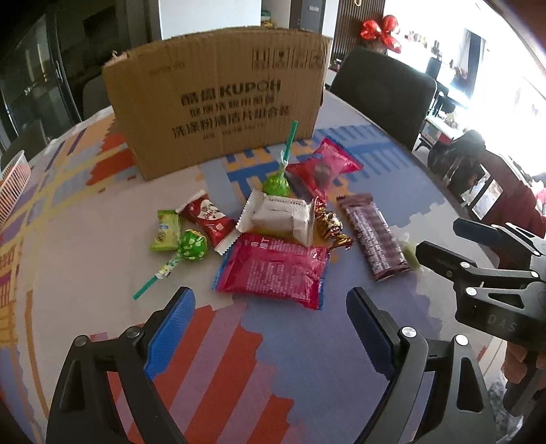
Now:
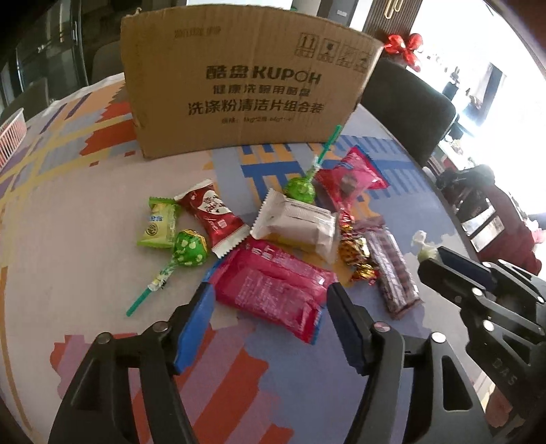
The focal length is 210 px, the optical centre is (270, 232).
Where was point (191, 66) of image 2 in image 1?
[168, 97]
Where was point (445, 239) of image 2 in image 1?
[434, 208]
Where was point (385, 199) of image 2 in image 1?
[364, 180]
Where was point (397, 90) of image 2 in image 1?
[375, 75]
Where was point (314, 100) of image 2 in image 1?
[280, 104]
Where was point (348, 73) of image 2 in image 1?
[305, 73]
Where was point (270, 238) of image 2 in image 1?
[253, 230]
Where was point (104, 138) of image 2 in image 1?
[107, 167]
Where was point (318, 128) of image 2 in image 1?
[291, 127]
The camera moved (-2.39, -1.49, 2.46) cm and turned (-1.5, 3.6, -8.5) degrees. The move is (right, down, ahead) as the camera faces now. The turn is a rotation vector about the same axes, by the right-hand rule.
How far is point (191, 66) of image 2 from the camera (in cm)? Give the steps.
Same point in image 1: (168, 97)
Lens distortion: too large to triangulate
Depth by eye ≈ 11.3 cm
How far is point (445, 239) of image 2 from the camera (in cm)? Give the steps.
Same point in image 1: (434, 208)
Lens distortion: too large to triangulate
Depth by eye ≈ 20.6 cm
